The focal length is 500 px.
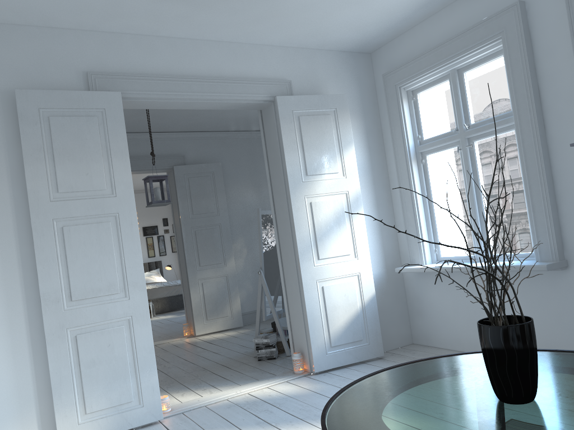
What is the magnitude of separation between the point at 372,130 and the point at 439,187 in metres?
0.86

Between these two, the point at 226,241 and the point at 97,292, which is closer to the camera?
the point at 97,292

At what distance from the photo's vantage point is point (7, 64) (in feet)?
10.7

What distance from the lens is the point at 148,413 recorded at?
342cm

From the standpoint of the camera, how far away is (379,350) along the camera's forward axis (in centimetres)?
432

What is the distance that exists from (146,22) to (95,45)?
0.40 metres

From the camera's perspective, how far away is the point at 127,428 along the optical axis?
3.34 m

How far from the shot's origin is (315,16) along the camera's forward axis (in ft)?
12.5

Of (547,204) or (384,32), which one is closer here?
(547,204)

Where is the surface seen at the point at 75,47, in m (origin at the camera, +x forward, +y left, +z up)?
(3.48, 1.48, 1.24)

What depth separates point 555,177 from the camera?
11.0 ft

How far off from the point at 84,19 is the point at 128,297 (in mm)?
1914

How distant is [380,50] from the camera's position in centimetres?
468

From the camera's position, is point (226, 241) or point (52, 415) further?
point (226, 241)

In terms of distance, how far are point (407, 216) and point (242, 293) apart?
336 cm

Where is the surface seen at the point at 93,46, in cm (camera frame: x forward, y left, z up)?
(354, 138, 127)

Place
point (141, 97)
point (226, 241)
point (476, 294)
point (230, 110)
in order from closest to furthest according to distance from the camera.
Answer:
point (141, 97) < point (476, 294) < point (230, 110) < point (226, 241)

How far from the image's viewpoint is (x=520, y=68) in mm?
3406

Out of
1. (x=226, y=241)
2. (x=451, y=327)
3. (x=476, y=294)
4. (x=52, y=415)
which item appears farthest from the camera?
(x=226, y=241)

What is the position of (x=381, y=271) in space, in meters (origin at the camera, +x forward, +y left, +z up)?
(4.62, -0.88, -0.44)

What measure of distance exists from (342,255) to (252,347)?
191 cm

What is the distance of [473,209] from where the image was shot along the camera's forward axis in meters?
3.99

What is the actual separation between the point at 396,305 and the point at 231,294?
291cm
